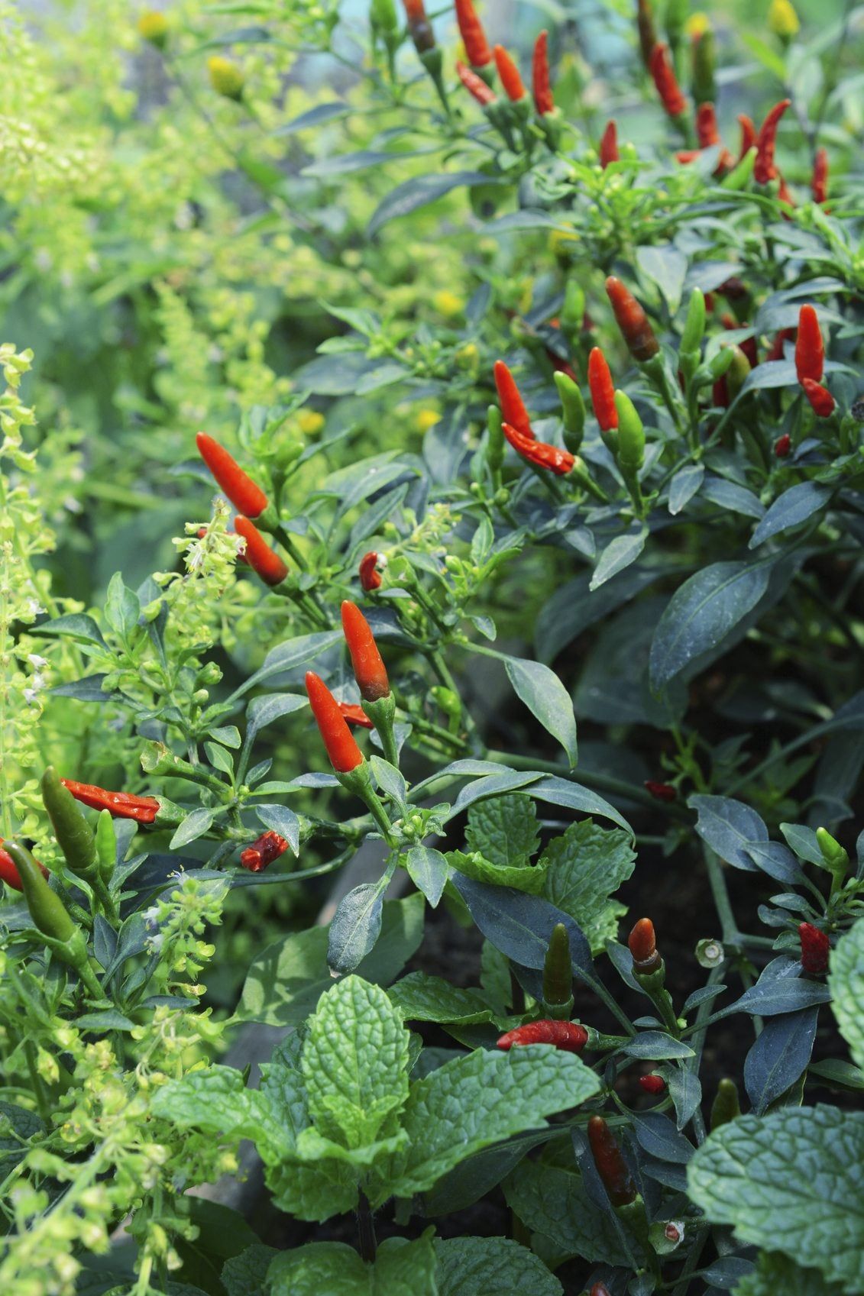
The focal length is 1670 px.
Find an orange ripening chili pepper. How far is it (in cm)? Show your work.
Position in the image: (364, 654)
Opposite edges: (347, 599), (378, 699)
Apparent size = √((378 − 347)² + (699 − 599)²) = 105 px
Actual size ≈ 2.9 cm
Distance from the camera = focal length × actual size / apparent size = 1670 × 2.9 / 105 = 46.1 cm
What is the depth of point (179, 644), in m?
0.486
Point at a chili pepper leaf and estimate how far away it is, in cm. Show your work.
Position in the image: (545, 700)
Opposite edges: (516, 657), (575, 764)
Apparent size = √((575 − 516)² + (764 − 657)²) = 122 px
Actual size ≈ 3.6 cm
Distance from the camera = focal length × actual size / apparent size = 1670 × 3.6 / 122 = 49.3 cm
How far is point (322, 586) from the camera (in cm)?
53.2
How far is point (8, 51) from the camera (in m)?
0.628
